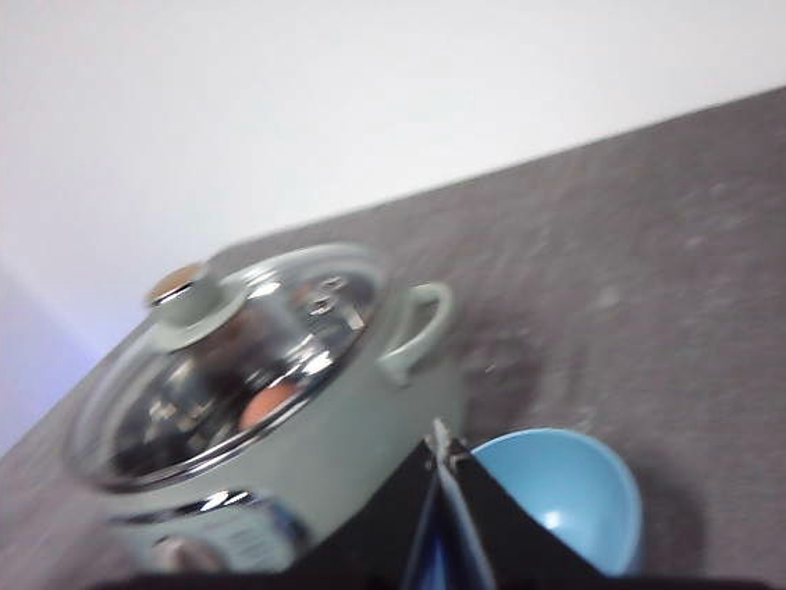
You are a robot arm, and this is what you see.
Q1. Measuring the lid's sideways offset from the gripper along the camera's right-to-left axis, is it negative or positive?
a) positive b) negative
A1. a) positive

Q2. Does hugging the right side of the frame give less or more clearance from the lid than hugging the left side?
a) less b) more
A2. b) more

